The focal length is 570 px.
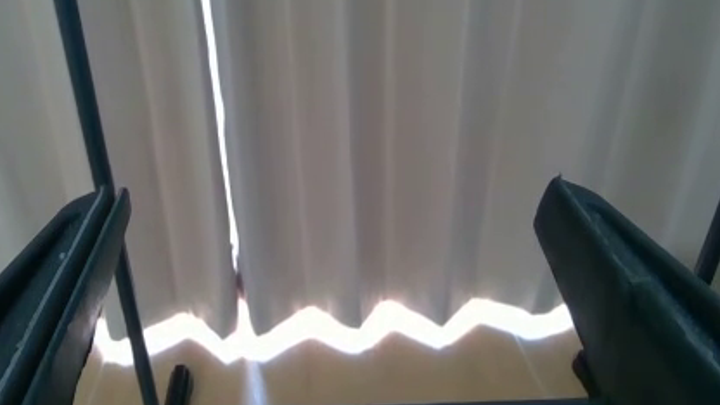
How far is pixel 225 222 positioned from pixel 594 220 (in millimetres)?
861

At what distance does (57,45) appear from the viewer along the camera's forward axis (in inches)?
32.44

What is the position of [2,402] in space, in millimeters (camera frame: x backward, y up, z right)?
(-114, -44, -78)

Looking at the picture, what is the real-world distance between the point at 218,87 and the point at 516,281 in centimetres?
66.9

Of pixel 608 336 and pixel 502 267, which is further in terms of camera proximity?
pixel 502 267

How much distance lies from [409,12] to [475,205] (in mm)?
353

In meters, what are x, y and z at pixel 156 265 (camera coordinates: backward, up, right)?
(-1.043, -0.120, -0.390)

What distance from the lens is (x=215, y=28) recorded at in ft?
2.740

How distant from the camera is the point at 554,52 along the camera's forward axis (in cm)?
92.7

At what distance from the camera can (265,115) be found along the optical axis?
36.08 inches

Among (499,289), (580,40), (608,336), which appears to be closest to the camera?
(608,336)

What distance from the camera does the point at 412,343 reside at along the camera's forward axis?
109.5cm

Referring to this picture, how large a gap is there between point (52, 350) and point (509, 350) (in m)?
1.042

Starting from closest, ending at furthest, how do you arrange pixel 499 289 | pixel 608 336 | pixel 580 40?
pixel 608 336
pixel 580 40
pixel 499 289

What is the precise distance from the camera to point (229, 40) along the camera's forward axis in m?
0.843

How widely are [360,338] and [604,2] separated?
68.9 centimetres

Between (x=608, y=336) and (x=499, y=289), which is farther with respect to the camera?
(x=499, y=289)

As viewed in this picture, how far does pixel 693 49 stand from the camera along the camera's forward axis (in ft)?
3.105

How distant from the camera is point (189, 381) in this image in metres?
0.975

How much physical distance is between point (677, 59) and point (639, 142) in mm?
139

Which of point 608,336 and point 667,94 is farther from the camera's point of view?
point 667,94

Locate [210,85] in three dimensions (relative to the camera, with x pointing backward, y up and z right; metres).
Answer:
(-0.878, 0.185, -0.237)

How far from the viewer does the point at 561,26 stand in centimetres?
90.8
